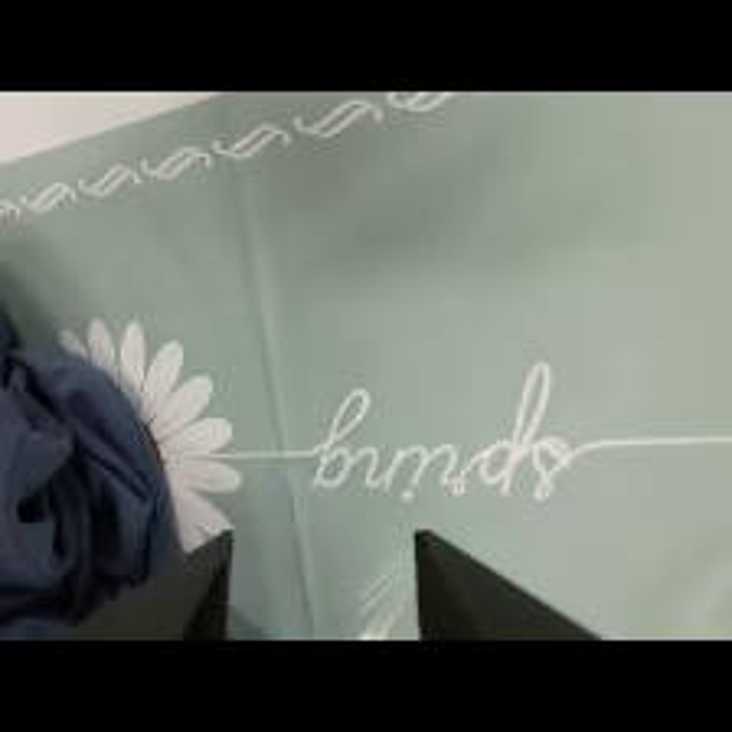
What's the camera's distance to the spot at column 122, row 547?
31.1 centimeters
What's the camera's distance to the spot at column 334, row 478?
29.2 centimeters
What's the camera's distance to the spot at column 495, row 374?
25.3 centimeters
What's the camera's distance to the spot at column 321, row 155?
26.3 centimeters
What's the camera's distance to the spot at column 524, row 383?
24.9 centimeters
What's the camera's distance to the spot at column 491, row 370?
25.3 centimeters
